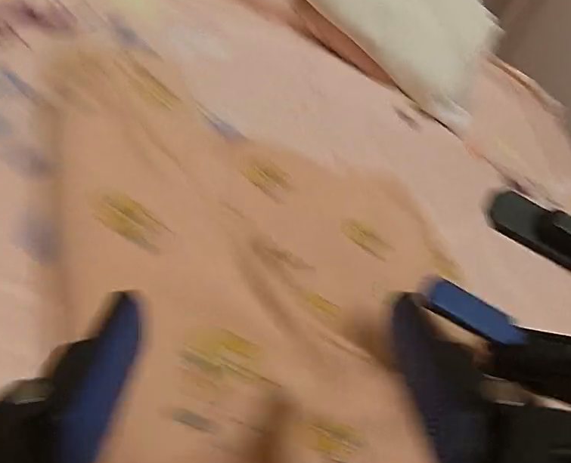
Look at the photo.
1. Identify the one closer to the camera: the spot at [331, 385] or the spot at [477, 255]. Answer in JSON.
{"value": "spot at [331, 385]"}
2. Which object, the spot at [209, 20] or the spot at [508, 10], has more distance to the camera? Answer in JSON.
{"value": "spot at [508, 10]"}
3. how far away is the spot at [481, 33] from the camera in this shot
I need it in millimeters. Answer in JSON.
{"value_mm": 595}
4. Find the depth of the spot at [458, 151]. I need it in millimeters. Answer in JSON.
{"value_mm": 553}
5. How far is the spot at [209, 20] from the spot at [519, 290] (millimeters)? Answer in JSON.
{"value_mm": 421}
